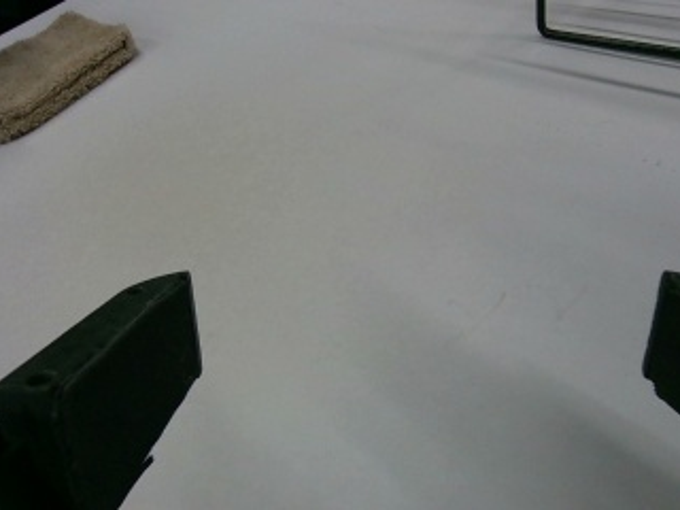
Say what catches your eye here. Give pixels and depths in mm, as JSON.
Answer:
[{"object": "towel", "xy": [35, 73], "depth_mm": 372}]

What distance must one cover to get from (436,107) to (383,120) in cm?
2.7

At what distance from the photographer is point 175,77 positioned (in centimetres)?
33.5

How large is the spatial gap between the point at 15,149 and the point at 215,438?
292 millimetres

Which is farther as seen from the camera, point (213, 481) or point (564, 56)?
point (564, 56)

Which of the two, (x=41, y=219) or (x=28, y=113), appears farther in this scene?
(x=28, y=113)

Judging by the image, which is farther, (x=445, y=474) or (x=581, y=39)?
(x=581, y=39)

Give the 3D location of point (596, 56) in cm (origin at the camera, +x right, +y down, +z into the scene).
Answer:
(12.3, -9.5, 21.1)

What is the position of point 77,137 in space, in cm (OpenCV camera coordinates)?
(-17.4, -7.9, 32.1)

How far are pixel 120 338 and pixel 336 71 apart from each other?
23.8 centimetres

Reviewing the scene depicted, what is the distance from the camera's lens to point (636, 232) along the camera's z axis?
0.487 feet

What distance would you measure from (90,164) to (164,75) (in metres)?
0.093

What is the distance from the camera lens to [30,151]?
0.329 metres

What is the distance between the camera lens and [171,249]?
0.717 feet

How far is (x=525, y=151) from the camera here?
0.614 feet

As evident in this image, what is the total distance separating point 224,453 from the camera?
149 mm

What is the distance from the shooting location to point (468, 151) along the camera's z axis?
198 millimetres

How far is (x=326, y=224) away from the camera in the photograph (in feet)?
0.647
